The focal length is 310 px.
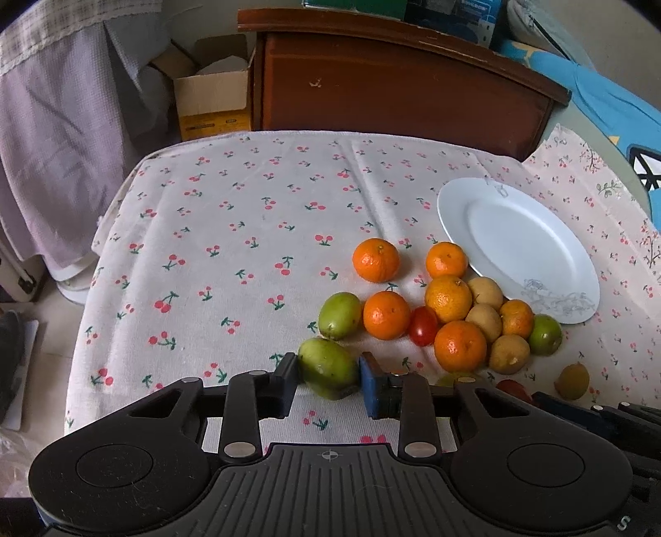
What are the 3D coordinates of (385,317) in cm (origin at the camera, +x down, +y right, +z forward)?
(1.8, 3.1, 17.5)

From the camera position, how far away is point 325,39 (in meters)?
0.267

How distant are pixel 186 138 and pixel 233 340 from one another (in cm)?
44.6

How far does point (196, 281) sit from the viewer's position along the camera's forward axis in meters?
0.198

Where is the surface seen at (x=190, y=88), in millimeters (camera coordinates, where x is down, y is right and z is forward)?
(-312, -223, 376)

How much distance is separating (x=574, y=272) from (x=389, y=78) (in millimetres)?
311

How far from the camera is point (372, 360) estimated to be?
0.436 ft

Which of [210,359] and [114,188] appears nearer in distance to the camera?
[210,359]

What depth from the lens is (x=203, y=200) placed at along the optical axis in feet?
0.834

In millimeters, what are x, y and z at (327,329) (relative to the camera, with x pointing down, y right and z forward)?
(25, -2, 175)

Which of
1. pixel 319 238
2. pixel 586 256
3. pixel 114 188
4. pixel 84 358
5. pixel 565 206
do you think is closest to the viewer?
pixel 84 358

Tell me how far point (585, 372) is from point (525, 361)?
60 mm

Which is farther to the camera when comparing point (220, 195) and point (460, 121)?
point (460, 121)

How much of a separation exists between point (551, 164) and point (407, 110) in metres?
0.253

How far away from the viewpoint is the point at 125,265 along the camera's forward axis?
19.5 cm

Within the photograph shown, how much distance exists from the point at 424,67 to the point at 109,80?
42.8 centimetres

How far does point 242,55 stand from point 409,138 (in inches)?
19.46

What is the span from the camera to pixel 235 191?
0.881 ft

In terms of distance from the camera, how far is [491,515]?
38 millimetres

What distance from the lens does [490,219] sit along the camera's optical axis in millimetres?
286

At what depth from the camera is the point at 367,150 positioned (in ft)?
1.139

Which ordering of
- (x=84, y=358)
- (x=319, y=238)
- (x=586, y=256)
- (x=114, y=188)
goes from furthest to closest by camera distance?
(x=114, y=188), (x=586, y=256), (x=319, y=238), (x=84, y=358)
